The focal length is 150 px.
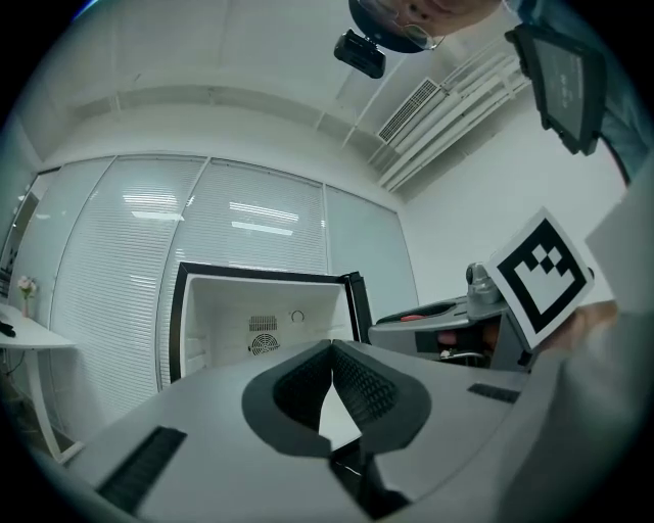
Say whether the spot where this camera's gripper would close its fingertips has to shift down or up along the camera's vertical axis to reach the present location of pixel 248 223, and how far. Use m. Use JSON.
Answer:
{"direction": "up", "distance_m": 0.327}

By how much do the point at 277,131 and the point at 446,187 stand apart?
6.923ft

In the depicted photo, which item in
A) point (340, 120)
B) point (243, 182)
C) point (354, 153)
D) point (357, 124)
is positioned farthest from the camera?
point (354, 153)

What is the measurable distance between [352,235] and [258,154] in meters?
1.167

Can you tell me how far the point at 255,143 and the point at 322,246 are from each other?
1.252 m

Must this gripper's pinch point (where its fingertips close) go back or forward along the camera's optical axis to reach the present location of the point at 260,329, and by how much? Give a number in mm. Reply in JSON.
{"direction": "forward", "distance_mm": 330}

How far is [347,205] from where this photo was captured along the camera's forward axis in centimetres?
148.0

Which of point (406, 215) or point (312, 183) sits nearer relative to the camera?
point (312, 183)

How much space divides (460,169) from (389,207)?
1015 millimetres

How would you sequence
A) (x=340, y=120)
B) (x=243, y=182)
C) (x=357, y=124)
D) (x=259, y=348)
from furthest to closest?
(x=340, y=120) → (x=357, y=124) → (x=243, y=182) → (x=259, y=348)

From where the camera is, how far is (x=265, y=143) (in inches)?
49.50

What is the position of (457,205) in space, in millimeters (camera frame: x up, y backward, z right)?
(652, -1397, 1454)

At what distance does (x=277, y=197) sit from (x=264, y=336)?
3.469ft

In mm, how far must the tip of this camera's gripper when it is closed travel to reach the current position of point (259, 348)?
432

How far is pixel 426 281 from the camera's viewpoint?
1.690 m

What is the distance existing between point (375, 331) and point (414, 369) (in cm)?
8.4

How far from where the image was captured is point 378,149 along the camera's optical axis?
5.744ft

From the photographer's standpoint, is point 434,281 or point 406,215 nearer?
point 434,281

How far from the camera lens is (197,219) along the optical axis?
80.4 centimetres

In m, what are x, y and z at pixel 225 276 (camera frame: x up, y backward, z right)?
(-0.027, -0.272, -0.209)

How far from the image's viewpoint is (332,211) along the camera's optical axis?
1360mm

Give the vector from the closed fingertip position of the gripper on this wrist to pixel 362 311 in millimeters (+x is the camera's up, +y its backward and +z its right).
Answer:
(-74, -278, 77)

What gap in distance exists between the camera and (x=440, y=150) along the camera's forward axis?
1.306m

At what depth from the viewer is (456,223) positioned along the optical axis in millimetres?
1414

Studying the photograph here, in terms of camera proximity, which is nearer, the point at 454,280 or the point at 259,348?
the point at 259,348

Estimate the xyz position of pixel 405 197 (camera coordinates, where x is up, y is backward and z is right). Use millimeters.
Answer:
(975, -2059, 1124)

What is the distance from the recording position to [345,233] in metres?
1.345
